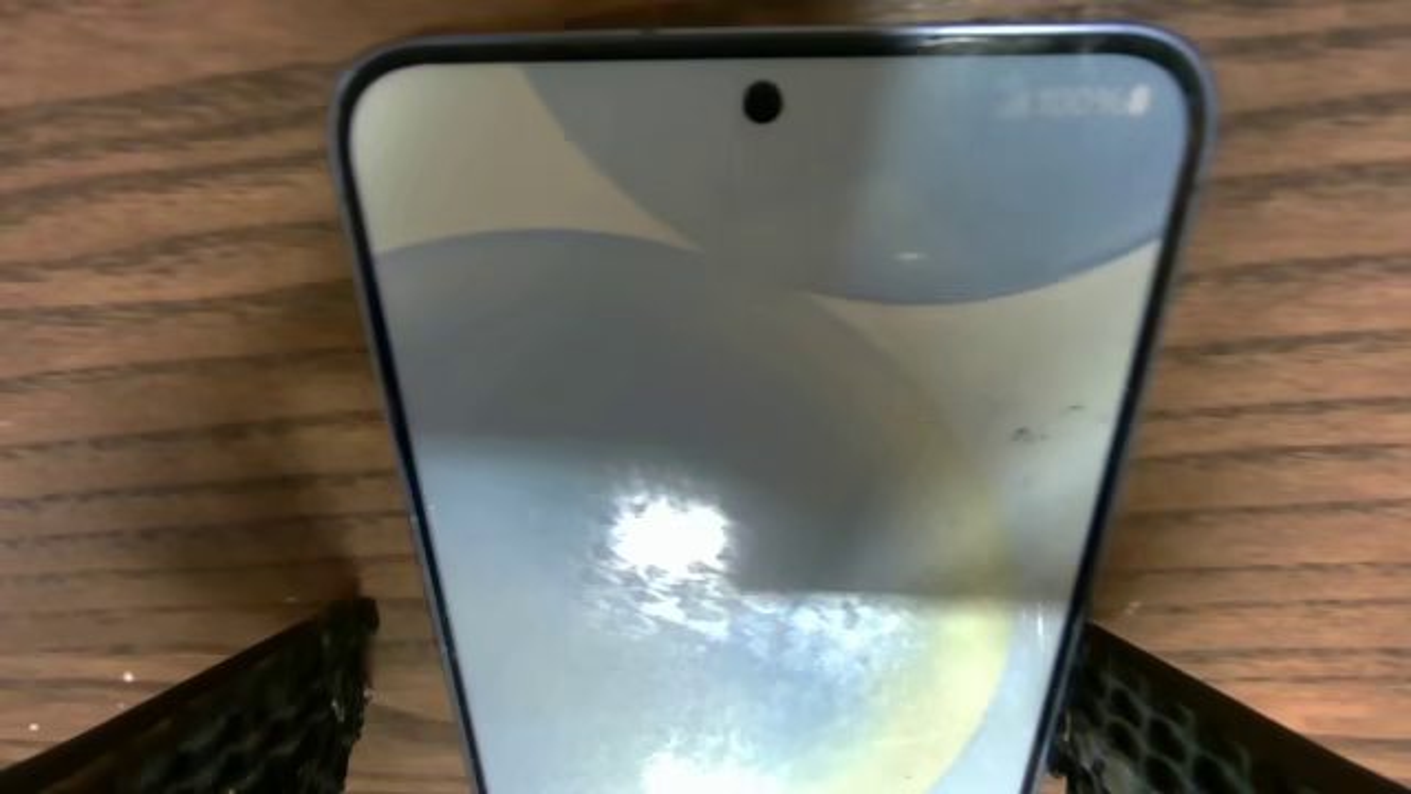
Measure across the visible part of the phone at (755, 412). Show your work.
True span: about 7.9 cm
Edge pixels: (391, 419), (1136, 406)
Span in the image = sqrt((1136 - 391)^2 + (419 - 406)^2) = 745 px
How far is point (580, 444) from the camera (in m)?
0.078
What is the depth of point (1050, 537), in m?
0.081
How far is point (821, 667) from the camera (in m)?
0.090
